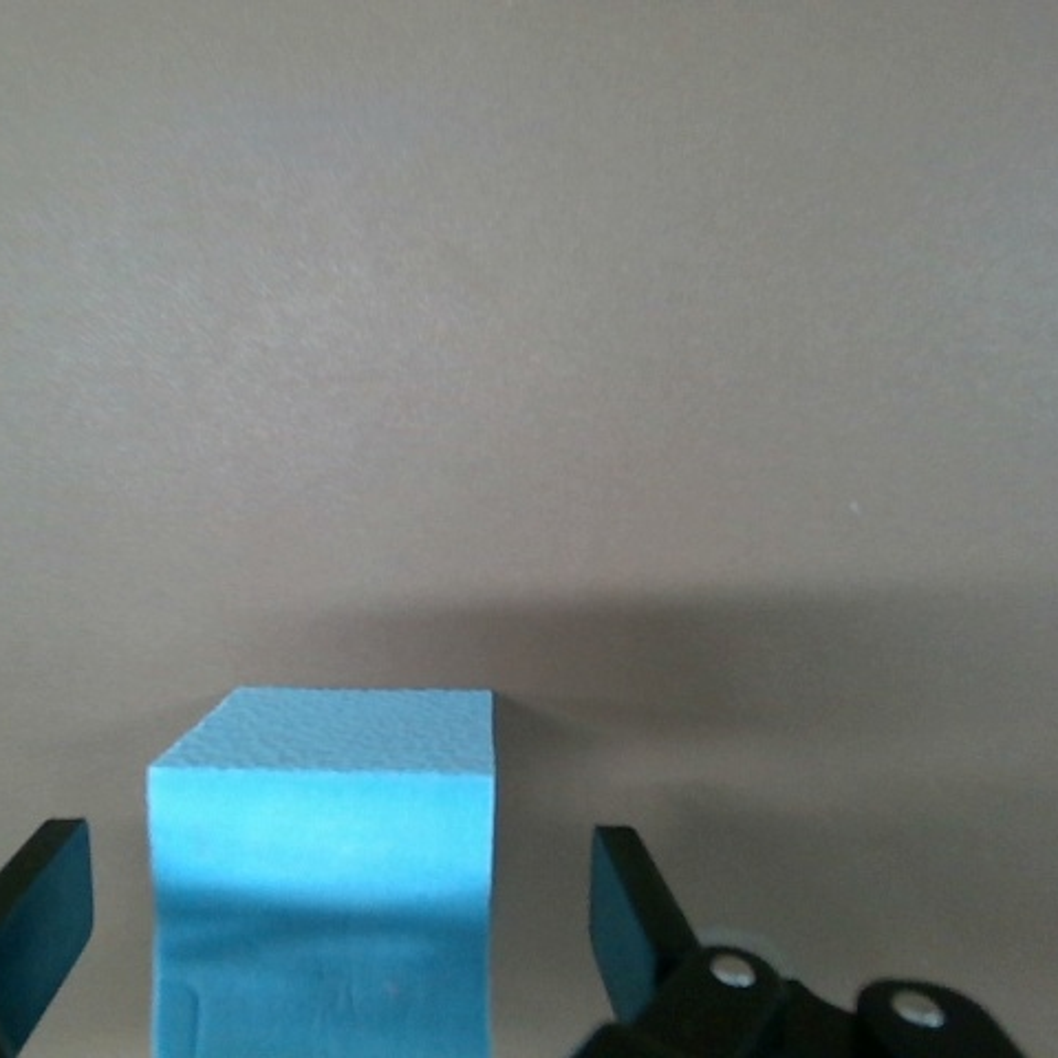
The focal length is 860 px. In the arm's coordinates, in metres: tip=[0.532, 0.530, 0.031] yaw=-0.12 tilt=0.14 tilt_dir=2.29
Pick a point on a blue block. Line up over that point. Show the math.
Blue block: at (322, 772)
Spot straight below the gripper: (348, 842)
Offset right in the picture ≈ 0.000 m
Offset up in the picture ≈ 0.021 m
Picture right, in the arm's axes = (cos(yaw), sin(yaw)) = (cos(-0.12), sin(-0.12)) = (0.993, -0.120)
Picture up, in the arm's axes = (-sin(yaw), cos(yaw)) = (0.120, 0.993)
Move = offset right * picture right + offset up * picture up = 0.000 * (0.993, -0.120) + 0.021 * (0.120, 0.993) = (0.003, 0.021) m
Goal = tip + move = (0.532, 0.530) + (0.003, 0.021) = (0.535, 0.551) m
Distance to move = sqrt(0.003^2 + 0.021^2) = 0.021 m
Lined up already (within 0.02 m)? 0.021 >= 0.02, so no
